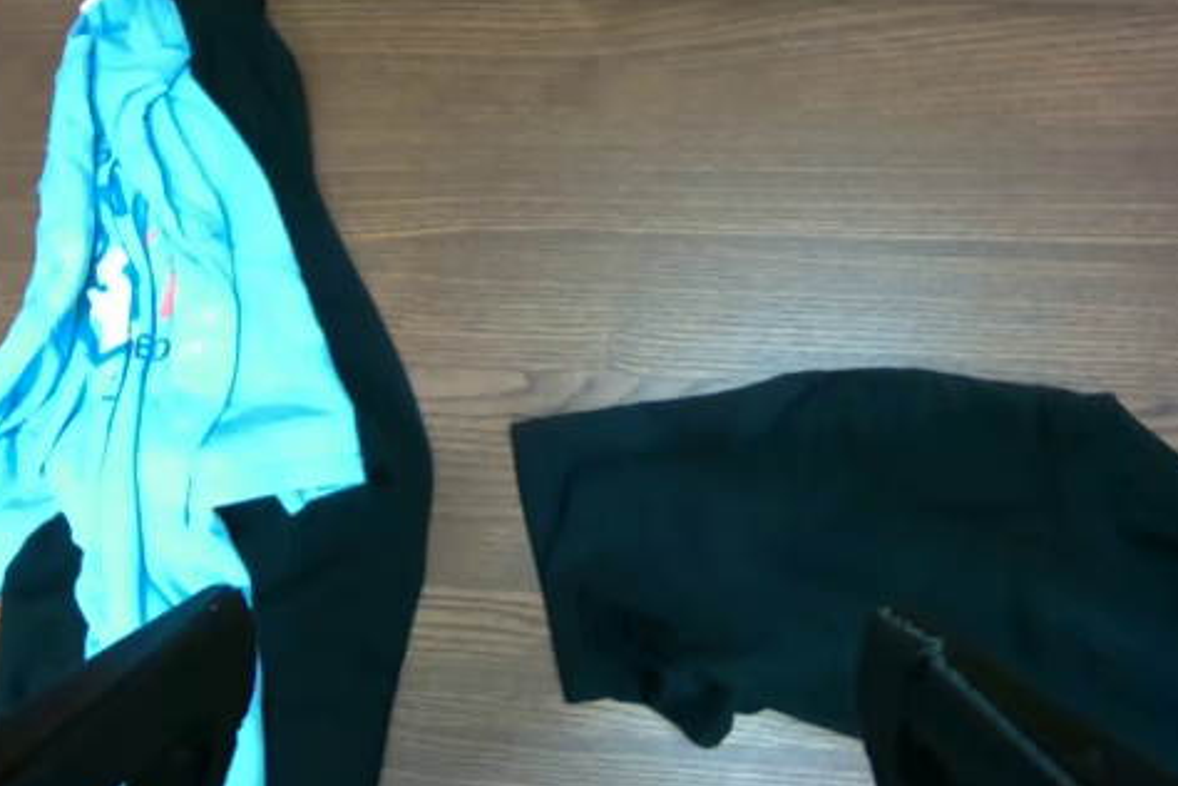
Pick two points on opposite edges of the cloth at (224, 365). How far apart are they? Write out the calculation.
Real size: about 19.8 cm
Edges: (30, 281), (354, 421)
Apparent size = sqrt((354 - 30)^2 + (421 - 281)^2) = 353 px
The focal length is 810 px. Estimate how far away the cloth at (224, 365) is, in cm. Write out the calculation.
Depth = focal length * real size / apparent size = 810 * 19.8 / 353 = 45.4 cm
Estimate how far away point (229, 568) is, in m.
0.43
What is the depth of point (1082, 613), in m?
0.42
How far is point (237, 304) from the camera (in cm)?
45.2
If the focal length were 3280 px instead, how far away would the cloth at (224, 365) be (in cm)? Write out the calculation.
Depth = focal length * real size / apparent size = 3280 * 19.8 / 353 = 184.0 cm
